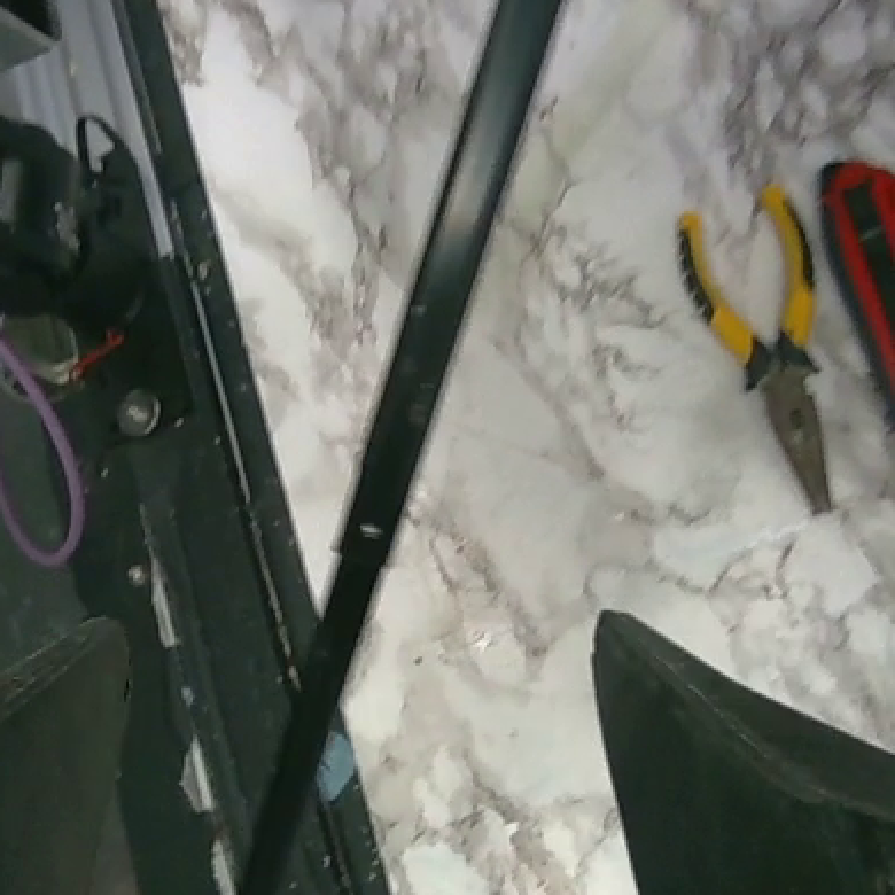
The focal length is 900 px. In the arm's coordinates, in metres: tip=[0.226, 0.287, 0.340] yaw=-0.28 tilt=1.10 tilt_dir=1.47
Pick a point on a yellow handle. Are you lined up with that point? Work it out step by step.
Yellow handle: at (774, 200)
Going straight down, the gripper lands at: (608, 670)
Gap right in the picture ≈ 0.097 m
Gap up in the picture ≈ 0.224 m
Picture right, in the arm's axes = (cos(yaw), sin(yaw)) = (cos(-0.28), sin(-0.28)) = (0.961, -0.276)
Picture up, in the arm's axes = (-sin(yaw), cos(yaw)) = (0.276, 0.961)
Move = gap right * picture right + gap up * picture up = 0.097 * (0.961, -0.276) + 0.224 * (0.276, 0.961) = (0.155, 0.188) m
New position = tip + move = (0.226, 0.287) + (0.155, 0.188) = (0.381, 0.475) m
Distance to move = sqrt(0.155^2 + 0.188^2) = 0.244 m
Lined up (within 0.02 m)? 0.244 >= 0.02, so no
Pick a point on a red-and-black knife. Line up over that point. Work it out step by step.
Red-and-black knife: at (866, 209)
Going straight down, the gripper lands at: (608, 670)
Gap right in the picture ≈ 0.135 m
Gap up in the picture ≈ 0.210 m
Picture right, in the arm's axes = (cos(yaw), sin(yaw)) = (cos(-0.28), sin(-0.28)) = (0.961, -0.276)
Picture up, in the arm's axes = (-sin(yaw), cos(yaw)) = (0.276, 0.961)
Move = gap right * picture right + gap up * picture up = 0.135 * (0.961, -0.276) + 0.210 * (0.276, 0.961) = (0.188, 0.165) m
New position = tip + move = (0.226, 0.287) + (0.188, 0.165) = (0.414, 0.452) m
Distance to move = sqrt(0.188^2 + 0.165^2) = 0.250 m
Lined up already (within 0.02 m)? 0.250 >= 0.02, so no
